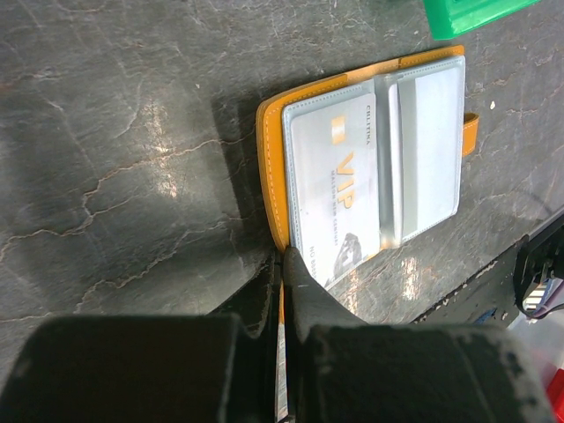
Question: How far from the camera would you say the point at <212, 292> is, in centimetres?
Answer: 14.5cm.

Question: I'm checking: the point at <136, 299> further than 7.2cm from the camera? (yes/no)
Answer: Yes.

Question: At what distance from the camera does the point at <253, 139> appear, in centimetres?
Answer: 13.8cm.

